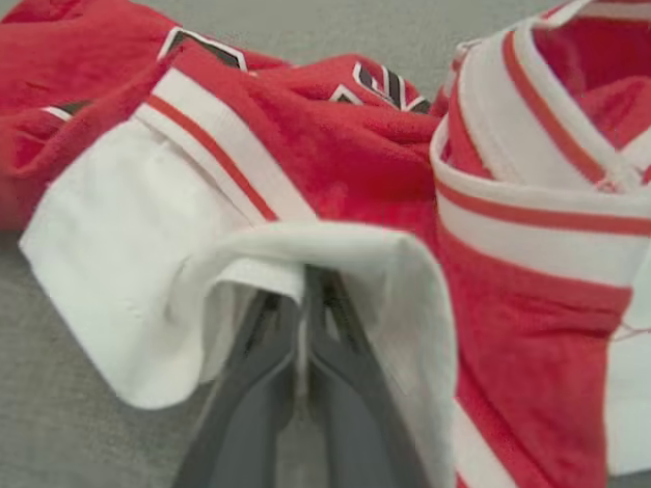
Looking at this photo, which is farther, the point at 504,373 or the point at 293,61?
the point at 293,61

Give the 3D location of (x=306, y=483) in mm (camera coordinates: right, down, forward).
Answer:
(-5, 61, 132)

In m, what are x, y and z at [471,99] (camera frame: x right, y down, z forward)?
(0.041, -0.041, 0.146)

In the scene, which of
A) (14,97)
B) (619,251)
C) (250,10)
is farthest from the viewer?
(250,10)

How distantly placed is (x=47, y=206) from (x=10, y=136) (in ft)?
0.12

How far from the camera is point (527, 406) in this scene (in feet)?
0.39

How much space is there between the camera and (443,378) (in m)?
0.09

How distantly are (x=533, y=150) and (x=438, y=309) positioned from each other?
6.1cm

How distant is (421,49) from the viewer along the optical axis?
27.1 cm

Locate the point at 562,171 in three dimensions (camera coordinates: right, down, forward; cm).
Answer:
(5.6, -1.7, 12.6)

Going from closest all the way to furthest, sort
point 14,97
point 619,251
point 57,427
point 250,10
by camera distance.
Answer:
1. point 619,251
2. point 57,427
3. point 14,97
4. point 250,10

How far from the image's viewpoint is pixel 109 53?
0.21 meters

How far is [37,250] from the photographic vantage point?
4.81 inches

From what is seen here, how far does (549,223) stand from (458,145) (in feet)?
0.12

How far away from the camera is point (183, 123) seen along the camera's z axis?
5.49 inches

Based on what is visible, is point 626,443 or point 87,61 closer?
point 626,443

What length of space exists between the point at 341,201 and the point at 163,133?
57mm

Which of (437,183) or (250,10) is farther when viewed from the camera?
(250,10)

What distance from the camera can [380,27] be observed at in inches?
11.46

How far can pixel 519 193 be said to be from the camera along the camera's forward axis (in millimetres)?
124

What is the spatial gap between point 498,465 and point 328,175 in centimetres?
9.0

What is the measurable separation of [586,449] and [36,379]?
0.485 feet

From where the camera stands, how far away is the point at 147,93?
0.14m
